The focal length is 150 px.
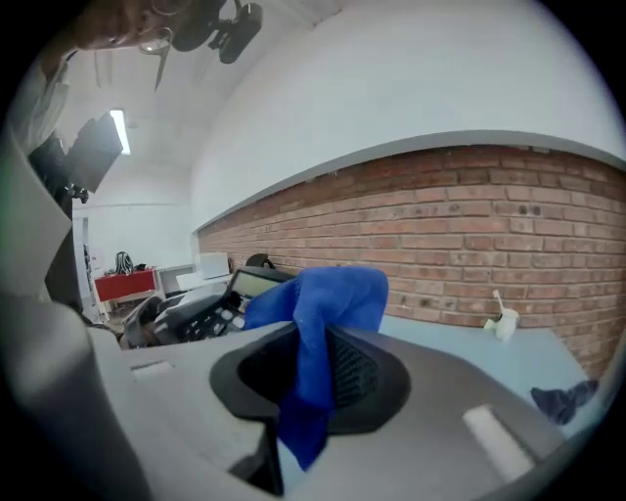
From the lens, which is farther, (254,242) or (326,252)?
(254,242)

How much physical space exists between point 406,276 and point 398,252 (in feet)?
0.335

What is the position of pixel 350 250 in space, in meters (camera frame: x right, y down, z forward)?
(0.174, 0.008, 0.694)

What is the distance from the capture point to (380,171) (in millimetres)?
564

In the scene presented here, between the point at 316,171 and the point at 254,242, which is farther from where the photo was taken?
the point at 254,242

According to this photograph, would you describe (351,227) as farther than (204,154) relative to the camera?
No

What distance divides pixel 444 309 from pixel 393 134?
678 millimetres

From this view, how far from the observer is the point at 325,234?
777 mm

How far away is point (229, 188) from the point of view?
47.64 inches

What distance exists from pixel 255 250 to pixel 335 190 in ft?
2.829

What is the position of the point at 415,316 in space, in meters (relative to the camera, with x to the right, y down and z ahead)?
(0.425, 0.283, 0.519)

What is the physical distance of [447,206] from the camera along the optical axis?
1.393ft

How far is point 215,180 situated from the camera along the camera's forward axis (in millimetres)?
1460

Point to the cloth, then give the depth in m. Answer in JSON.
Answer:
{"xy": [315, 324], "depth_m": 0.098}

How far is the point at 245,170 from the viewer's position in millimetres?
1008

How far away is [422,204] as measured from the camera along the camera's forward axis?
1.585 feet

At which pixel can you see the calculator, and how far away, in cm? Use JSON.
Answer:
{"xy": [201, 306], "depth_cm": 13.2}

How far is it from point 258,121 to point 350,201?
3.169 ft

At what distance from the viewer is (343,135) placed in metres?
0.506
